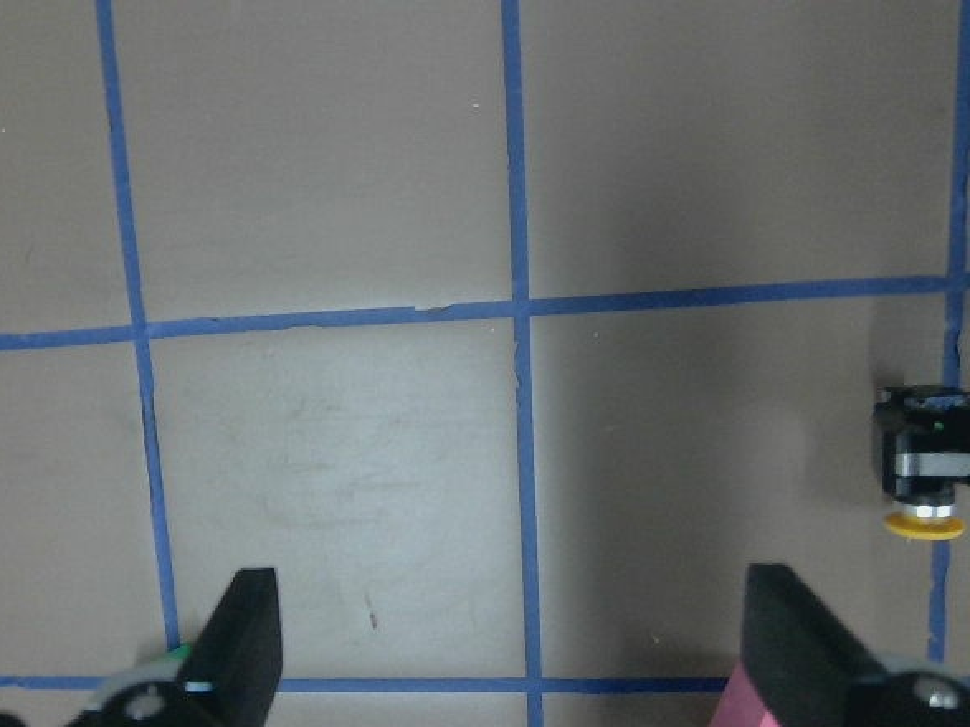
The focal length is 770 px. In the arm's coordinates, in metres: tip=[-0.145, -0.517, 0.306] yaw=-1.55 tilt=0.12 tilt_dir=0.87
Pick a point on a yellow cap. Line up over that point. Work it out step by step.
Yellow cap: at (912, 527)
Going straight down, the gripper lands at: (531, 392)
Error right in the picture ≈ 0.206 m
Error up in the picture ≈ -0.070 m
Picture right, in the arm's axes = (cos(yaw), sin(yaw)) = (cos(-1.55), sin(-1.55)) = (0.021, -1.000)
Picture up, in the arm's axes = (-sin(yaw), cos(yaw)) = (1.000, 0.021)
Move = error right · picture right + error up · picture up = 0.206 · (0.021, -1.000) + (-0.070) · (1.000, 0.021) = (-0.066, -0.207) m
Goal = tip + move = (-0.145, -0.517) + (-0.066, -0.207) = (-0.211, -0.724) m
Length of the move = √((-0.066)² + (-0.207)²) = 0.217 m
Lined up already (within 0.02 m)? 0.217 ≥ 0.02, so no
